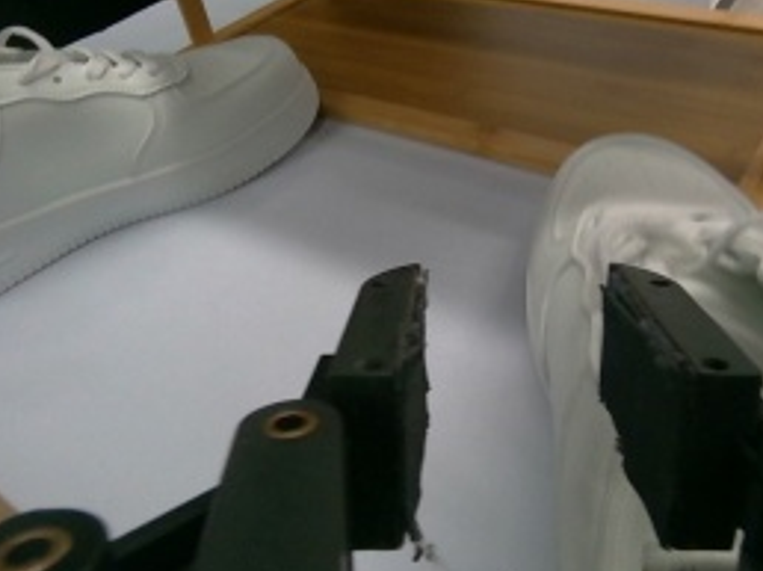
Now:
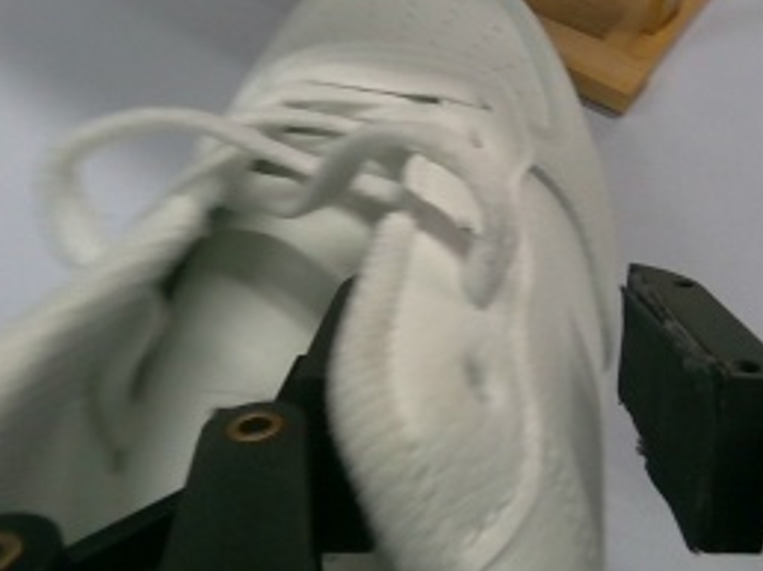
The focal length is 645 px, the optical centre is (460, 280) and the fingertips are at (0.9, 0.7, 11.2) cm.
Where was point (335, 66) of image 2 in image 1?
[638, 205]
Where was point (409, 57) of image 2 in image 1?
[665, 199]
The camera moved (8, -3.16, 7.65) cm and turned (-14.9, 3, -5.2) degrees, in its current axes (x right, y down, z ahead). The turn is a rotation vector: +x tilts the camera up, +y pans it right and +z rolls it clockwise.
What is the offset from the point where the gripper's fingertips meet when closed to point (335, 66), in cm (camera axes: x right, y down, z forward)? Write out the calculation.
In image 1: (638, 205)
Lens distortion: small
With the camera's turn undone = (638, 205) rotated by (14.9, -3, 5.2) degrees = (626, 44)
Shift in x = 626 − 335 = 291 px
Pixels from centre = 626 − 460 = 166 px
Depth = (focal length × move right − pixels from centre × move ahead) ÷ shift = (645 × 8 − 166 × 7.65) ÷ 291 = (5160 − 1269.9) ÷ 291 = 3890.1 ÷ 291 = 13.4 cm
Right of the camera = (x − centre x) × depth ÷ focal length = (335 − 460) × 13.4 ÷ 645 = -2.6 cm
Down from the camera = (y − centre y) × depth ÷ focal length = (66 − 280) × 13.4 ÷ 645 = -4.4 cm
From the fingertips = (right, down, depth) − fingertips = (-2.6, -4.4, 13.4) − (0.9, 0.7, 11.2) = (-3.5, -5.1, 2.2) cm
If I closed now, would that point be between the fingertips? no
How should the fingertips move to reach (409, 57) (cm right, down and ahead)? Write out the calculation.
In image 1: (665, 199)
Lens distortion: small
With the camera's turn undone = (665, 199) rotated by (14.9, -3, 5.2) degrees = (655, 41)
Shift in x = 655 − 409 = 246 px
Pixels from centre = 655 − 460 = 195 px
Depth = (focal length × move right − pixels from centre × move ahead) ÷ shift = (645 × 8 − 195 × 7.65) ÷ 246 = (5160 − 1491.75) ÷ 246 = 3668.25 ÷ 246 = 14.9 cm
Right of the camera = (x − centre x) × depth ÷ focal length = (409 − 460) × 14.9 ÷ 645 = -1.2 cm
Down from the camera = (y − centre y) × depth ÷ focal length = (57 − 280) × 14.9 ÷ 645 = -5.2 cm
From the fingertips = (right, down, depth) − fingertips = (-1.2, -5.2, 14.9) − (0.9, 0.7, 11.2) = (-2.1, -5.9, 3.7) cm
If I closed now, would that point be between the fingertips? no
